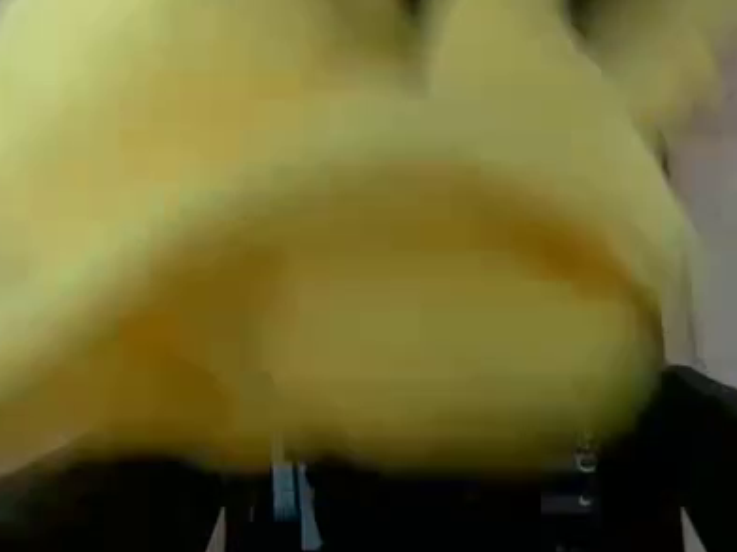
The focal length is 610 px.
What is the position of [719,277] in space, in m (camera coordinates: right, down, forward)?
(0.066, 0.000, 0.111)

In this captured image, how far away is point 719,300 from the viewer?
0.110 meters

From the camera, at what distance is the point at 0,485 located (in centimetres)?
6.6

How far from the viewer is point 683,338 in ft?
0.358

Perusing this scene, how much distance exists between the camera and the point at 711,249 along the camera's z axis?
11.2 centimetres

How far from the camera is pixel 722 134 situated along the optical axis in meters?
0.117

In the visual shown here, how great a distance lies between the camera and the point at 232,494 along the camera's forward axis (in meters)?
0.096

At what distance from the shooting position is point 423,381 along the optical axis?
0.077m

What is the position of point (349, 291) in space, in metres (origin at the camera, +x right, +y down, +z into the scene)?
(-0.002, 0.002, 0.076)

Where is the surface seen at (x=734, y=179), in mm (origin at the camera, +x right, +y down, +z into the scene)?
(71, -19, 115)

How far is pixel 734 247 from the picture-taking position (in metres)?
0.112

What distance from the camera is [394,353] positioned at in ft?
0.251
